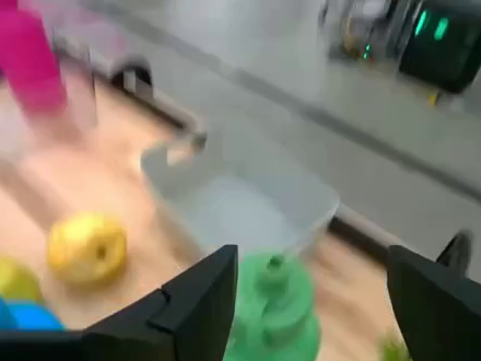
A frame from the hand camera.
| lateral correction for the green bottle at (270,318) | Left. |
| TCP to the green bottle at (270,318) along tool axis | 4.4 centimetres. |
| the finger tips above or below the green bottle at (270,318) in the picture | Above. |
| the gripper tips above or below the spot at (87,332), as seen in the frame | Above. |
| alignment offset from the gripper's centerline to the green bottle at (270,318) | Left 1.5 centimetres / down 5.9 centimetres. |
